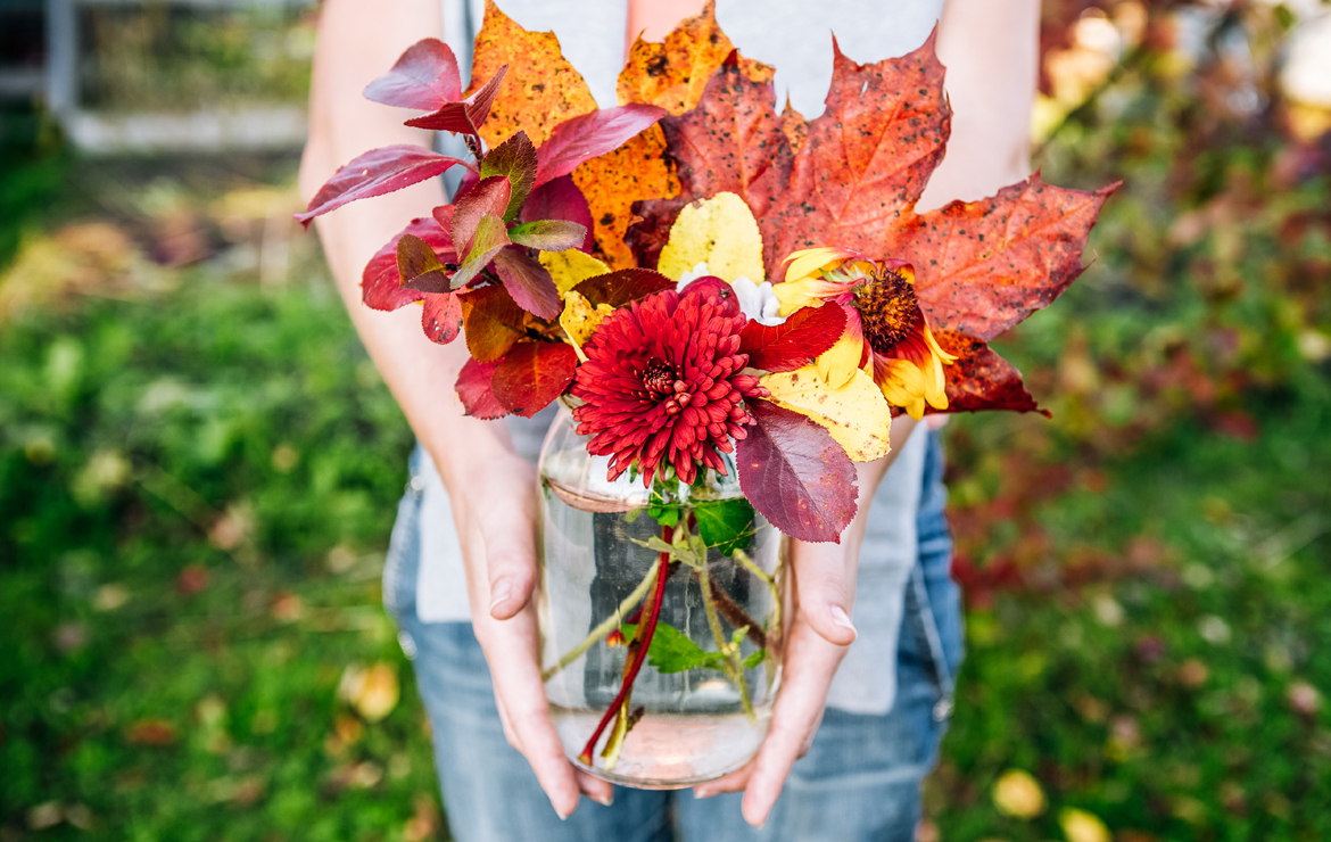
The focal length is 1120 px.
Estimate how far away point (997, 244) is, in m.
0.411
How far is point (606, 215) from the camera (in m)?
0.433
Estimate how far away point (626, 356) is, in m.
0.376
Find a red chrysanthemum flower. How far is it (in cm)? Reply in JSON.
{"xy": [667, 382], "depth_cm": 37.6}
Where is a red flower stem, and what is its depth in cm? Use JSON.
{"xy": [636, 659], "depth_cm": 46.7}
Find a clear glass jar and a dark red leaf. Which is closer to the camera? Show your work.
Clear glass jar: pixel (689, 628), depth ~ 46.5 cm
Dark red leaf: pixel (862, 155), depth ~ 41.7 cm
Compare the depths: 41.7 < 46.5
Answer: dark red leaf
